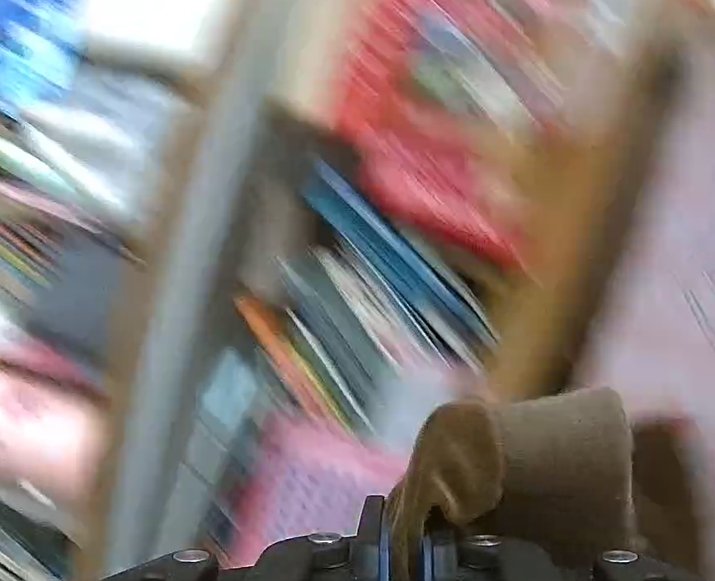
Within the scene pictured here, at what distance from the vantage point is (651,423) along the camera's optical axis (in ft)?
1.06

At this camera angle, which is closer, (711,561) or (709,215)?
(711,561)

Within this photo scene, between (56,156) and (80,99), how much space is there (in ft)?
0.13

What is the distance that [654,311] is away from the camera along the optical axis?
0.35 meters

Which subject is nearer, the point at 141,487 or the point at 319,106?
the point at 319,106

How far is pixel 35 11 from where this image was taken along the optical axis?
359 millimetres

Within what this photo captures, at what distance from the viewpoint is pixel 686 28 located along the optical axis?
0.31 m

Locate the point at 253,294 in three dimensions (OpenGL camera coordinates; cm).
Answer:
(-8.8, -0.3, -51.7)

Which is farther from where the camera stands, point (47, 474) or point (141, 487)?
point (141, 487)

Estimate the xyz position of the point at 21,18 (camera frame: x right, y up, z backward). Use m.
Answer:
(-0.240, 0.200, -0.362)

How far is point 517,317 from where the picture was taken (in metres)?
0.47

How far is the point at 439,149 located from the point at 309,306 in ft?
0.58

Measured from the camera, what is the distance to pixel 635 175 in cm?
42.6

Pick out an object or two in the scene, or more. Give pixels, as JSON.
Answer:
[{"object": "brown garment", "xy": [551, 467]}]

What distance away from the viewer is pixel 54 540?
16.67 inches

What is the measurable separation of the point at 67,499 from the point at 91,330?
135 mm

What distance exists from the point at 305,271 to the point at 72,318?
18.4 centimetres

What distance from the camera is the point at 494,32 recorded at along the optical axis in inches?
16.58
